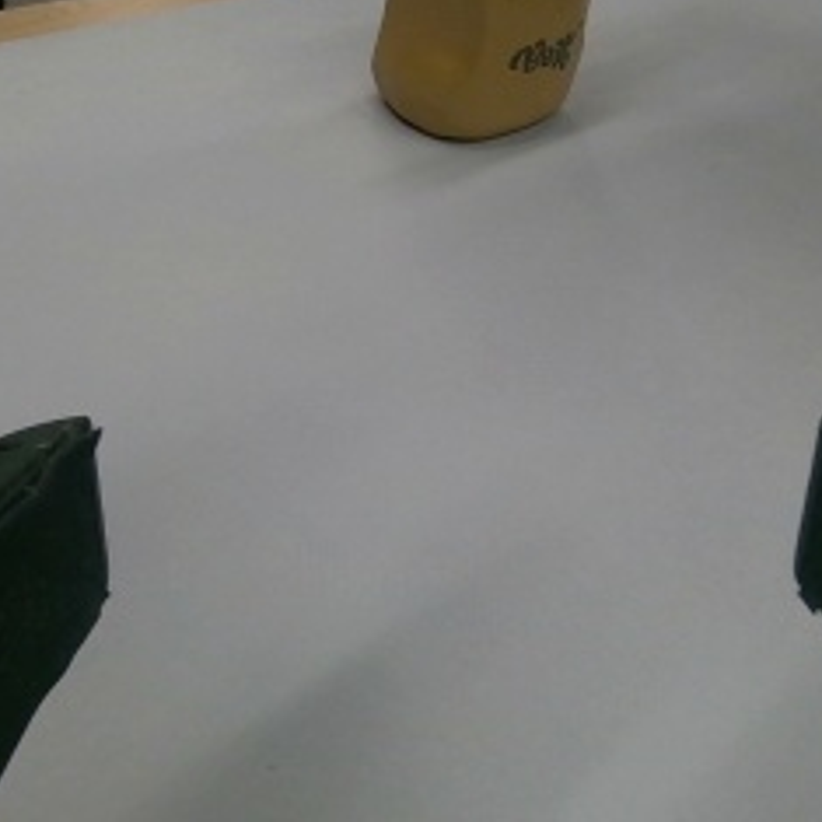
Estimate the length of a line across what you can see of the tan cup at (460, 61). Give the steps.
True size ≈ 7.8 cm
Edges: (376, 61), (575, 61)
Size in pixels = 575 − 376 = 199 px
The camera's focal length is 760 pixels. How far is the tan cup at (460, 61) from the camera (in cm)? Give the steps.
Distance = focal length × true size ÷ size in pixels = 760 × 7.8 ÷ 199 = 29.8 cm
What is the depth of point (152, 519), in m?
0.171
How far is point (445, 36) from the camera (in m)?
0.278
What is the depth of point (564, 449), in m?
0.194
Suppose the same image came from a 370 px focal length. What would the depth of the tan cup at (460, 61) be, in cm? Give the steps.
Distance = focal length × true size ÷ size in pixels = 370 × 7.8 ÷ 199 = 14.5 cm
